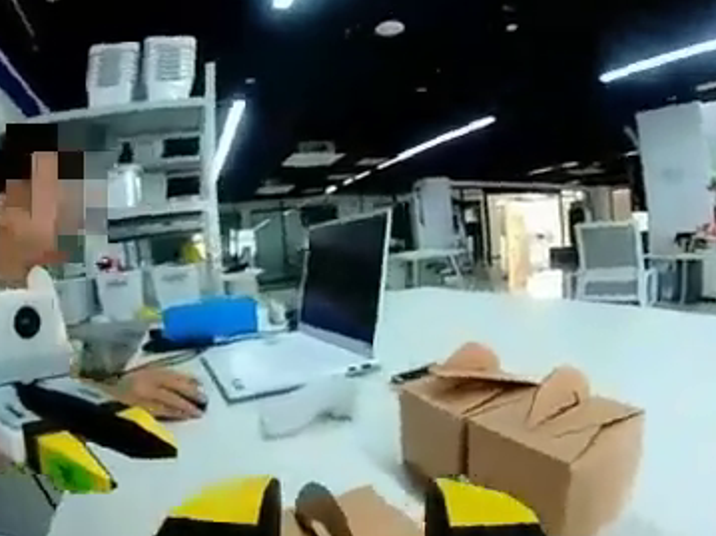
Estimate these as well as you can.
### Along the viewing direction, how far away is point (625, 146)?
462.5cm.

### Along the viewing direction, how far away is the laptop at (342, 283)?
81.0cm.

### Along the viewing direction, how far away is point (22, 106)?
233.5cm.

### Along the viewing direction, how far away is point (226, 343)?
95.7cm.

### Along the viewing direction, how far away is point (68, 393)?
22.9cm.

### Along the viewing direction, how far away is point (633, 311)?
91.6cm.

